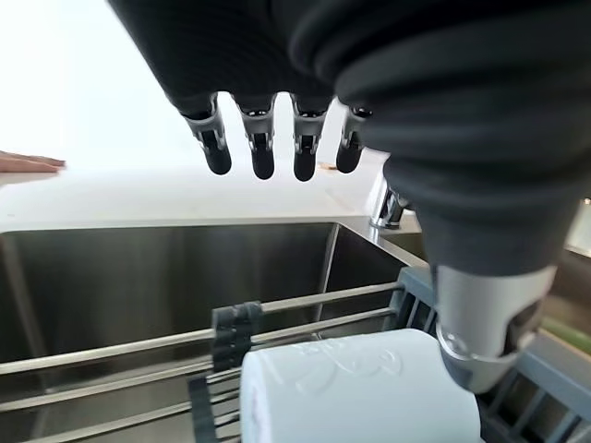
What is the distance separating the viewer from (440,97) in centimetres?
4.8

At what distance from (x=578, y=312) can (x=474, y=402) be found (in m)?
0.412

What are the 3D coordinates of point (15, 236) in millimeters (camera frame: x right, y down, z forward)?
(-262, 0, 260)

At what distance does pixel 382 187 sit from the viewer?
41.3 cm

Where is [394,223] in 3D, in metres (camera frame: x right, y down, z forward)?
(0.135, -0.020, 0.419)

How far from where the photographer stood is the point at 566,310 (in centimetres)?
42.9

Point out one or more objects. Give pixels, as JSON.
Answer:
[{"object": "cup", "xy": [359, 389]}]

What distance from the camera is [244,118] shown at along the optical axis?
0.151 meters

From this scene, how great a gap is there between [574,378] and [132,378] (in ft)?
0.914

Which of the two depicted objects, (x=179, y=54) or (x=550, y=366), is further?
(x=550, y=366)

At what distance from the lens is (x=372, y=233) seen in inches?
15.59

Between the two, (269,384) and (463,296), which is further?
(269,384)

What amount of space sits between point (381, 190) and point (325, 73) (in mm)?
370

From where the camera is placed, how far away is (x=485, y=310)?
6.5 cm

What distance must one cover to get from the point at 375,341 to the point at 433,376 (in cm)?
3.2

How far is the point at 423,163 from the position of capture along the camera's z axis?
0.185 ft

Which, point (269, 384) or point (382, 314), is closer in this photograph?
point (269, 384)

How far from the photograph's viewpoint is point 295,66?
0.069m
